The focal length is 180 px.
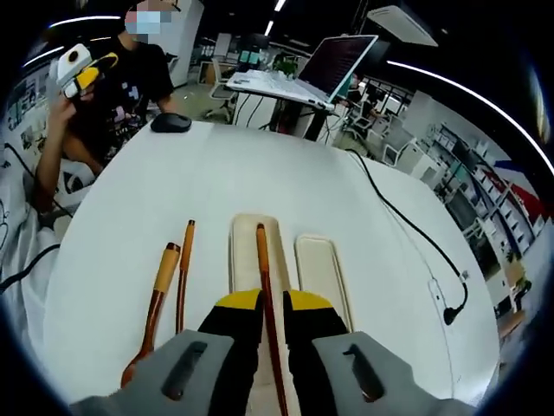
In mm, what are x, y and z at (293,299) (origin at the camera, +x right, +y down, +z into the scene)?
(11, 52, 95)

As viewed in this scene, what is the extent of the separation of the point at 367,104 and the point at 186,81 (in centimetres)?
464.9

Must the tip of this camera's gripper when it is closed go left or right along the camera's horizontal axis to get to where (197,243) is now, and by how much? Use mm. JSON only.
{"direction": "left", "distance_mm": 94}

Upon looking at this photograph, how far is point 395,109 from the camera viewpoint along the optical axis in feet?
13.386

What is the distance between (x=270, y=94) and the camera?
357 mm

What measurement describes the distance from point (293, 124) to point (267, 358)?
2404 millimetres

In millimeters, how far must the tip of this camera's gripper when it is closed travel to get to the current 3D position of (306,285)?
66

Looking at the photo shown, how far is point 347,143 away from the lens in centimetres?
297.0

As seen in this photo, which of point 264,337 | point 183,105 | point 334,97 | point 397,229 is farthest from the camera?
point 183,105

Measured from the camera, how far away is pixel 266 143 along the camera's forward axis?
39.4 cm

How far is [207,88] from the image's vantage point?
358.2 centimetres

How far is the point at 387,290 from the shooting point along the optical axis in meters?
0.201

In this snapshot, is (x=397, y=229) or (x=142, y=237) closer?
(x=142, y=237)

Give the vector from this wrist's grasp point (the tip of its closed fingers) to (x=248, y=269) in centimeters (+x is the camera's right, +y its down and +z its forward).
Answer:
(-3.7, 0.8, 5.0)

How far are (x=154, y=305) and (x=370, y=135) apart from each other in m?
3.066

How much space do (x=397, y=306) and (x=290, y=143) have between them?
0.408 meters

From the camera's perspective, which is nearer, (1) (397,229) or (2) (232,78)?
(1) (397,229)

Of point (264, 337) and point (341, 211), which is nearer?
point (264, 337)

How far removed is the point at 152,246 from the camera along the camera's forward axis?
0.160 meters

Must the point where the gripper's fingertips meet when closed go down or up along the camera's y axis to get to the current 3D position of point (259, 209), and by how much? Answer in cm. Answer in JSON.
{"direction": "up", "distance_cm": 5.3}

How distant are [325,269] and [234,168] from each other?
0.687 feet

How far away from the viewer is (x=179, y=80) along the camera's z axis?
126.41 inches

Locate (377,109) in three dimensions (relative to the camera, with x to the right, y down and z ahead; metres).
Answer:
(2.554, -2.425, 3.515)

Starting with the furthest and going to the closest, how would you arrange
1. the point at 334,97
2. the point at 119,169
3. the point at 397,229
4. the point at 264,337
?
the point at 334,97 > the point at 397,229 > the point at 119,169 > the point at 264,337

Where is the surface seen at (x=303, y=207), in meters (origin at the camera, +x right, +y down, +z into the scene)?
(0.044, 0.000, 0.273)

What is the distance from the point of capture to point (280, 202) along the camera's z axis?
0.876 feet

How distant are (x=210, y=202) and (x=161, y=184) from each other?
0.083 meters
